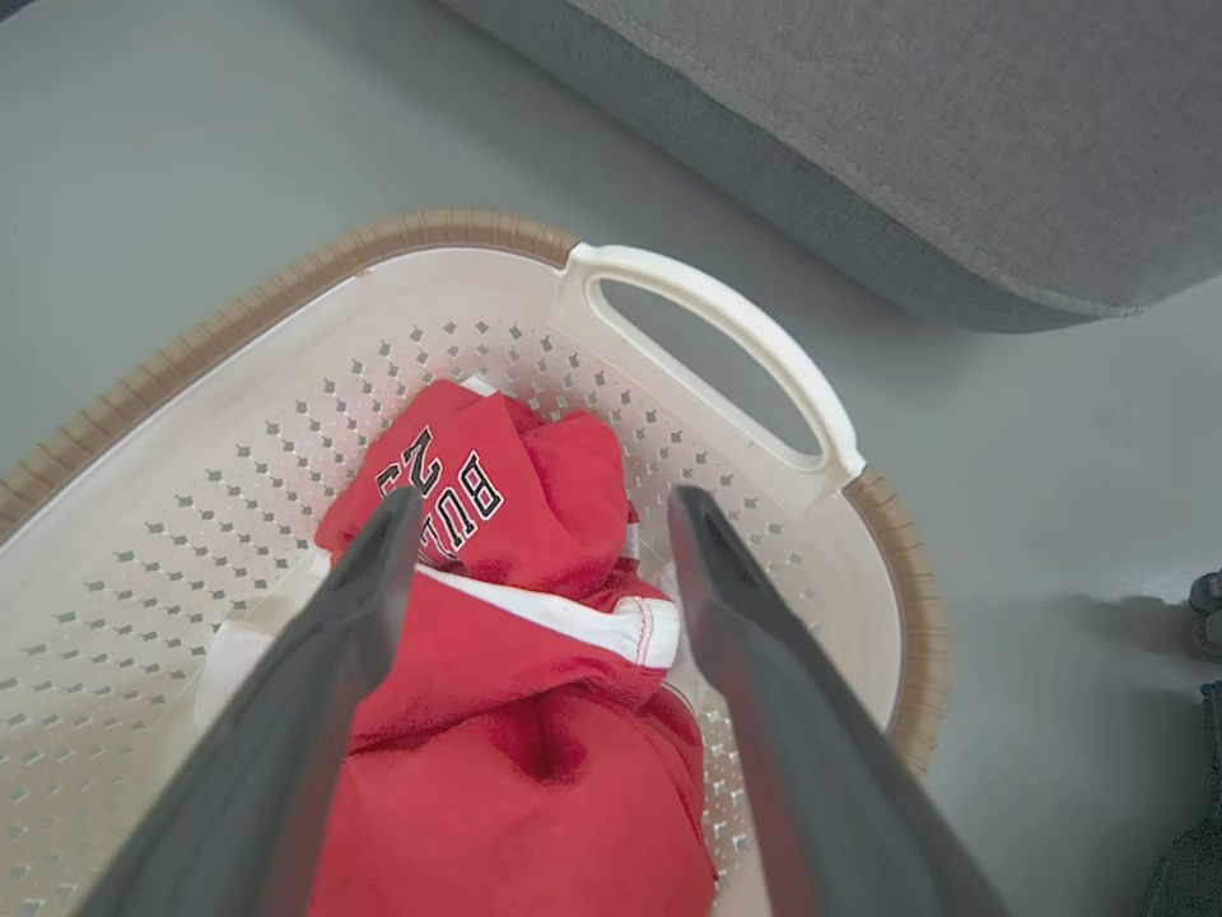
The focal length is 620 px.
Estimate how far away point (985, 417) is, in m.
0.372
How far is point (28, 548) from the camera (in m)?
0.176
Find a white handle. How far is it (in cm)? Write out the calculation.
Position in the image: (797, 475)
Edges: (572, 250), (855, 477)
Span in pixels = √((855 − 572)² + (477 − 250)²) = 363 px
Physical span ≈ 11.2 cm
Distance from the camera = focal length × physical span / span in pixels = 620 × 11.2 / 363 = 19.1 cm
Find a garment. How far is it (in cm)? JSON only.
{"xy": [508, 685], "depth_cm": 18.5}
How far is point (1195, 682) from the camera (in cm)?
33.5
